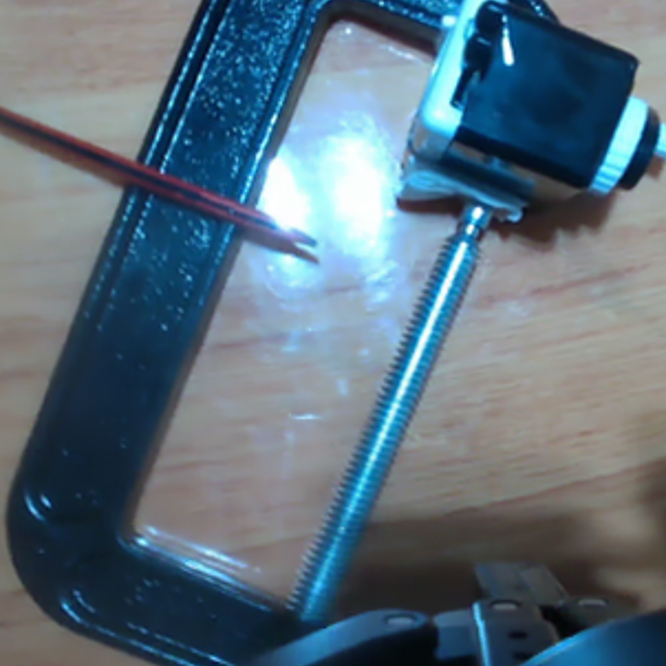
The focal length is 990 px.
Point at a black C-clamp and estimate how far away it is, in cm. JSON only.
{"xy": [129, 594], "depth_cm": 37.7}
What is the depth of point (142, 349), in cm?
37.8
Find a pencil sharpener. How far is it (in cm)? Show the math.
Location: (534, 131)
Edge pixels: (427, 91), (653, 159)
Size in pixels = √((653 - 427)² + (159 - 91)²) = 236 px
Physical size ≈ 7.8 cm
Depth = focal length · physical size / size in pixels = 990 · 7.8 / 236 = 32.7 cm
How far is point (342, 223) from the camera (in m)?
0.39
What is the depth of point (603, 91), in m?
0.30
